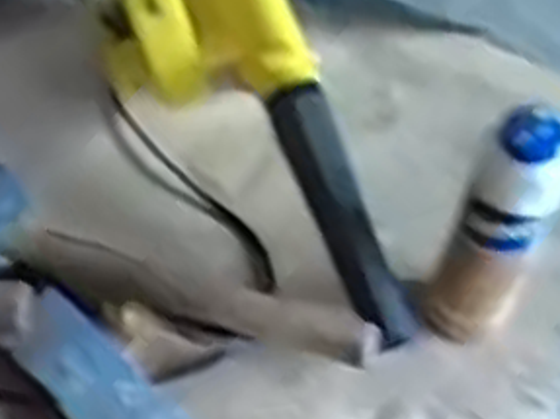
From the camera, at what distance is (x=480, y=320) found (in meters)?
0.896

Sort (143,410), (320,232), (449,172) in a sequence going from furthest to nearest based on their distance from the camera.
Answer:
1. (449,172)
2. (320,232)
3. (143,410)

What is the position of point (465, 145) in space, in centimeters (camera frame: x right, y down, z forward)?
(15.3, -5.3, 104.5)

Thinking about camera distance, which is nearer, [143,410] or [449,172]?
[143,410]

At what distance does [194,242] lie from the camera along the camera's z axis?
95.3cm

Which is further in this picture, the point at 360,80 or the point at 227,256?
the point at 360,80

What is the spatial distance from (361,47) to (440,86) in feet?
0.245

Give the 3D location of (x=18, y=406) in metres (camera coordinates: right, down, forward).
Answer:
(-0.171, 0.129, 0.824)

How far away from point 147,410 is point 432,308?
213 millimetres

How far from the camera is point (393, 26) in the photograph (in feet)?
3.567

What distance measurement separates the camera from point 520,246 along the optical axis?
0.826m

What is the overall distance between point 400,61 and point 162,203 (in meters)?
0.255

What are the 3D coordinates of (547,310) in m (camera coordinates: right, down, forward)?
(0.193, 0.073, 0.924)

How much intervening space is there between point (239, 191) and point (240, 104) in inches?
3.13

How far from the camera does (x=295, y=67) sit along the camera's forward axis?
0.906 metres

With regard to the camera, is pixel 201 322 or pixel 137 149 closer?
pixel 201 322

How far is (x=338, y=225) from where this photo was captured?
0.881 meters

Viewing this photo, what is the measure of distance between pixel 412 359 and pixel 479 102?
11.54 inches

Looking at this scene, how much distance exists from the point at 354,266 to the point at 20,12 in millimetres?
483

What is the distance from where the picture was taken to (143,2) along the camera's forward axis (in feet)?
2.934

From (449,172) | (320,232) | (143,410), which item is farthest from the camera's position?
(449,172)

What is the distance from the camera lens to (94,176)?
3.253ft

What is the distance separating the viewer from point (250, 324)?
2.725ft
